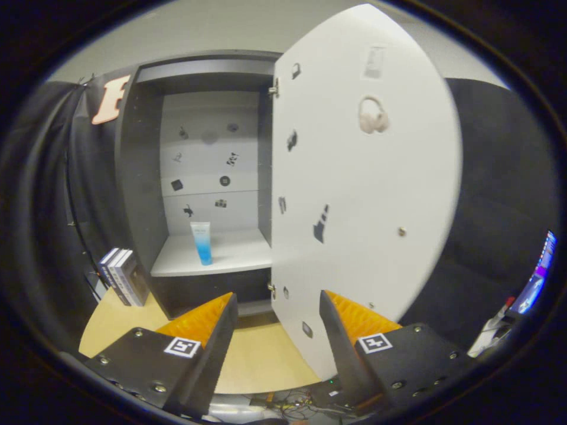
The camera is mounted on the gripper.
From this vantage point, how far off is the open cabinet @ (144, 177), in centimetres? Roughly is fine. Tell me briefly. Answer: 43 centimeters from the camera.
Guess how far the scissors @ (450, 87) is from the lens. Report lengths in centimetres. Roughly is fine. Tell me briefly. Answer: I can't find the scissors in this picture.
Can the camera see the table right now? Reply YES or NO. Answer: YES
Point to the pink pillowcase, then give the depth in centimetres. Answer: I can't spot any pink pillowcase.
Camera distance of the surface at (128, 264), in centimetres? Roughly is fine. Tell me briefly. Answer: The camera is 54 centimeters from the surface at (128, 264).
